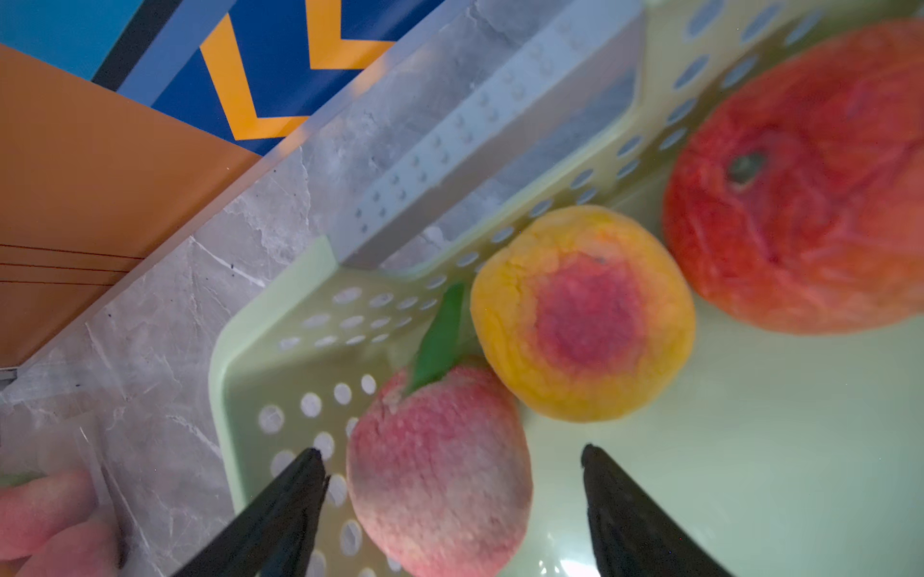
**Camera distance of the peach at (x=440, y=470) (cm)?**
about 9.0 cm

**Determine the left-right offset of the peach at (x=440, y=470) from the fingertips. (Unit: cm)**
left by 0.4 cm

